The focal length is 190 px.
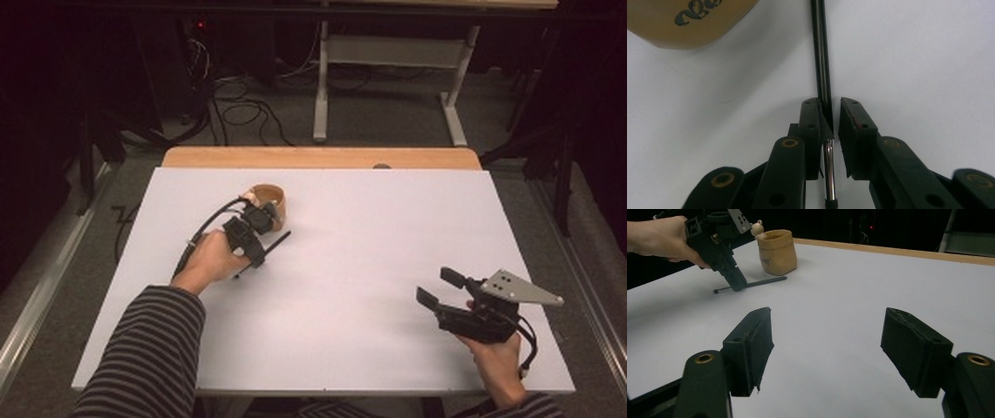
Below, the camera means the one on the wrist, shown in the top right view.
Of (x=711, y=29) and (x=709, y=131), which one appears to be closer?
(x=711, y=29)

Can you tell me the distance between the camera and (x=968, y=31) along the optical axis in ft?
0.324

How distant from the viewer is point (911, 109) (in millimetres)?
105

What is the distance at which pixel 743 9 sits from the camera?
0.294 ft

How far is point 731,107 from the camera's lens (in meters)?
0.107

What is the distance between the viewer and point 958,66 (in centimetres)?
10.1

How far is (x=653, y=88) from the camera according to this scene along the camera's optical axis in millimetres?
107

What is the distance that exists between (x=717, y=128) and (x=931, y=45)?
12.7 centimetres

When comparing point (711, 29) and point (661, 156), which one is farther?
point (661, 156)

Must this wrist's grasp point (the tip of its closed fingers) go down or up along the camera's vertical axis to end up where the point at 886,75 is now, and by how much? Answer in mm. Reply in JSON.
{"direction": "up", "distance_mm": 24}

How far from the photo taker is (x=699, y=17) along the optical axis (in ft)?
0.241

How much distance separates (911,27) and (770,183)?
0.102 meters

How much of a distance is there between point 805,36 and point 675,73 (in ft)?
0.250

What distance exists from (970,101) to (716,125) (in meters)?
0.143

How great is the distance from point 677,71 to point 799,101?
7.0cm

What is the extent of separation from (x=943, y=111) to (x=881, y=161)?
0.068 metres

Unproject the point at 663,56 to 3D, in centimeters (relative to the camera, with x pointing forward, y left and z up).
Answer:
(10.5, 8.3, 2.7)

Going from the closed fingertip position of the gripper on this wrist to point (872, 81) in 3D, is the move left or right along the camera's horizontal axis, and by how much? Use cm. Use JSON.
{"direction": "right", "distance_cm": 2.4}

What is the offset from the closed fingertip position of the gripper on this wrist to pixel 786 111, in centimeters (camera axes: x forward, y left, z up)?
(-0.7, 2.4, 0.3)

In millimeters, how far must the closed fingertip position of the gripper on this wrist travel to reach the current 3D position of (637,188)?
122

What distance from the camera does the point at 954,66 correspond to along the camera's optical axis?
101mm

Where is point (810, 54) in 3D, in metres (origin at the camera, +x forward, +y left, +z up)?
(0.102, 0.000, 0.027)

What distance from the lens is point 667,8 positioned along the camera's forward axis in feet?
0.204

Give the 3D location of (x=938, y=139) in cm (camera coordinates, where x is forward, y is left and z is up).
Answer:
(10.7, -7.3, -1.9)
